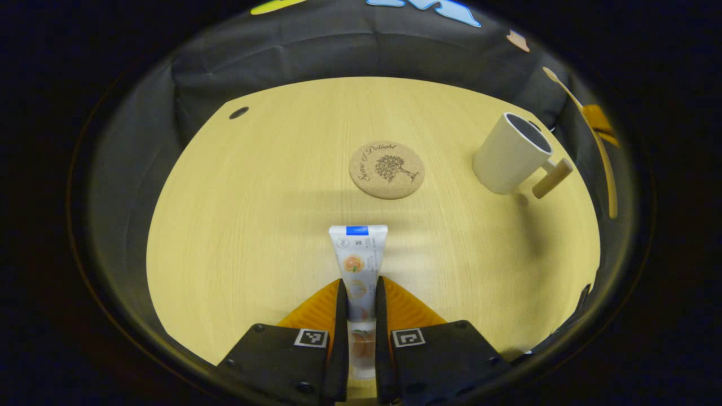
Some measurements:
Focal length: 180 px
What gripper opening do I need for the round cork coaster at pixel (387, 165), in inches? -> 3.9 in
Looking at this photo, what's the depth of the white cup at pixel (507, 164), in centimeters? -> It's 16.2 cm away.
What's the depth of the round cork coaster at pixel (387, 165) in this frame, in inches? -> That's 9.0 in.
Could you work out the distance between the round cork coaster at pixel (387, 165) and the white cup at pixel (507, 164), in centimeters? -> About 16.2 cm.
